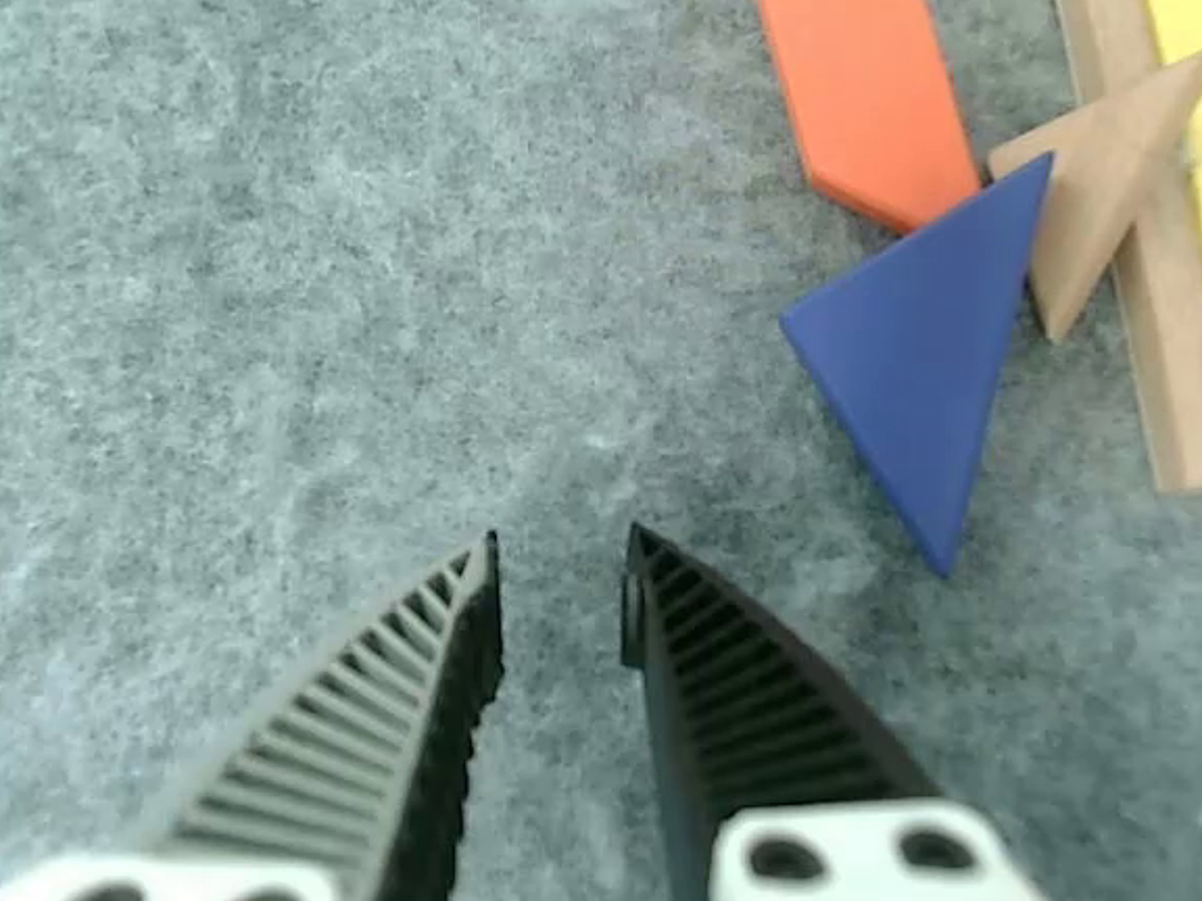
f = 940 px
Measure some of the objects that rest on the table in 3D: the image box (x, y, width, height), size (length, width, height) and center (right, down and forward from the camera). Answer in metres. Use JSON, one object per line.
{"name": "blue triangle block", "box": [780, 154, 274, 422], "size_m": [0.060, 0.032, 0.018], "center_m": [0.045, -0.016, 0.147]}

